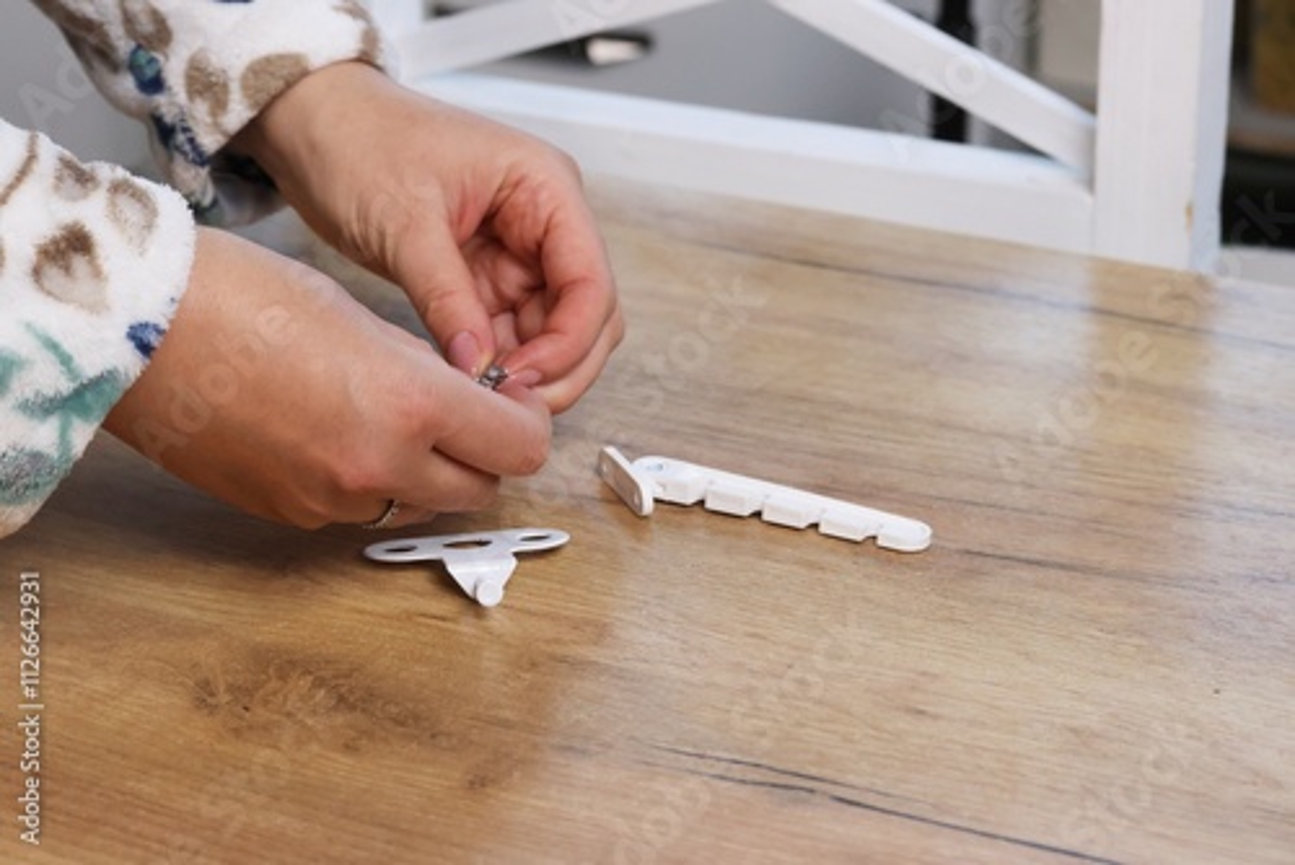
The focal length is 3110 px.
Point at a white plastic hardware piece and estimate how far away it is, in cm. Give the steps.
Position in the image: (752, 501)
Edge pixels: (599, 467), (928, 537)
Size in pixels = √((928 - 599)² + (537 - 467)²) = 336 px
True size ≈ 9.3 cm
Distance = focal length · true size / size in pixels = 3110 · 9.3 / 336 = 86.1 cm
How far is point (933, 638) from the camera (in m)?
0.807
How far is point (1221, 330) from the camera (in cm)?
95.8
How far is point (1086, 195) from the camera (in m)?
1.042
